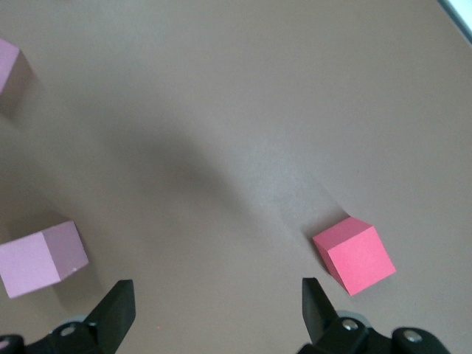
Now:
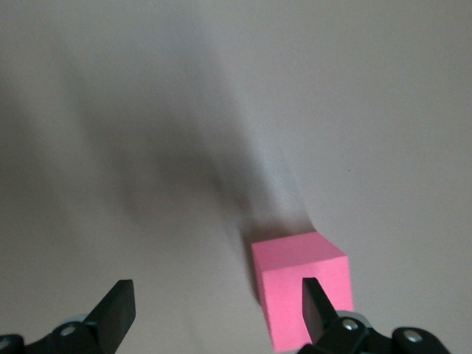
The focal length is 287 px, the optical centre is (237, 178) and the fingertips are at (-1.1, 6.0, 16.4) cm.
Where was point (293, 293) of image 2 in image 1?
[349, 257]
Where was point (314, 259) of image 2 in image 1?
[354, 234]
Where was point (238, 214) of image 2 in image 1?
[297, 222]
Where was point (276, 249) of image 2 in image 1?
[329, 235]
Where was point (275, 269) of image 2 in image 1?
[334, 247]
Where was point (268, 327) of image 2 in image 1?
[341, 282]
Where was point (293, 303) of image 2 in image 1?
[350, 263]
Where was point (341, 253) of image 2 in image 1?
[369, 225]
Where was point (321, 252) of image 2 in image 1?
[357, 228]
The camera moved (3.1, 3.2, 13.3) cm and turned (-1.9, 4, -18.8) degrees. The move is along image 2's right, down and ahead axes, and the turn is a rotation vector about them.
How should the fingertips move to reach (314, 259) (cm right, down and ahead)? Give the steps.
In image 1: (354, 234)
Lens distortion: small
Corrected for the turn = (354, 234) rotated by (1.9, -4, 18.8) degrees = (309, 254)
Parallax in x = 309 − 314 = -5 px, too small to triangulate
Estimated depth ≈ 18.9 cm
Right of the camera = (x − centre x) × depth ÷ focal length = (314 − 237) × 18.9 ÷ 287 = 5.1 cm
Down from the camera = (y − centre y) × depth ÷ focal length = (259 − 178) × 18.9 ÷ 287 = 5.3 cm
From the fingertips = (right, down, depth) − fingertips = (5.1, 5.3, 18.9) − (-1.1, 6.0, 16.4) = (6.2, -0.7, 2.5) cm
Between the fingers? no
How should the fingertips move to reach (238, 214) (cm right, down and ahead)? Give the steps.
In image 1: (297, 222)
Lens distortion: small
Corrected for the turn = (297, 222) rotated by (1.9, -4, 18.8) degrees = (261, 226)
Parallax in x = 261 − 238 = 23 px
Pixels from centre = 261 − 237 = 24 px
Depth = (focal length × move right − pixels from centre × move ahead) ÷ parallax = (287 × 3.1 − 24 × 13.3) ÷ 23 = (889.7 − 319.2) ÷ 23 = 570.5 ÷ 23 = 24.8 cm
Right of the camera = (x − centre x) × depth ÷ focal length = (238 − 237) × 24.8 ÷ 287 = 0.1 cm
Down from the camera = (y − centre y) × depth ÷ focal length = (214 − 178) × 24.8 ÷ 287 = 3.1 cm
From the fingertips = (right, down, depth) − fingertips = (0.1, 3.1, 24.8) − (-1.1, 6.0, 16.4) = (1.2, -2.9, 8.4) cm
Between the fingers? no
